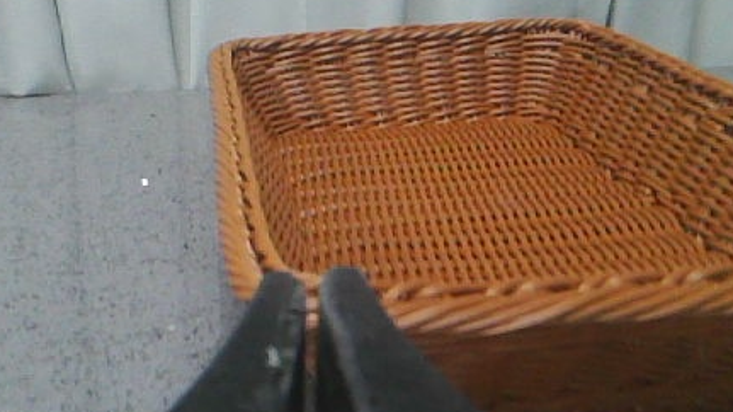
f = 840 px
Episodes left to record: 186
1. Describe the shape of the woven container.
It is roughly rectangular with an open top, raised sides and rounded corners.
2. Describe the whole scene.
An empty orange-brown woven basket sits on a speckled grey surface, filling much of the right side of the view. Dark gripper fingers reach in from the bottom edge, close to the basket's near rim. Pale, curtain-like material hangs in the background.
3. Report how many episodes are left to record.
186 episodes
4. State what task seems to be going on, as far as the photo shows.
Possibly reaching toward an empty basket
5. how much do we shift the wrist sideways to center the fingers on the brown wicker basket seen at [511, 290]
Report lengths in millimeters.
Right: 54 millimetres.
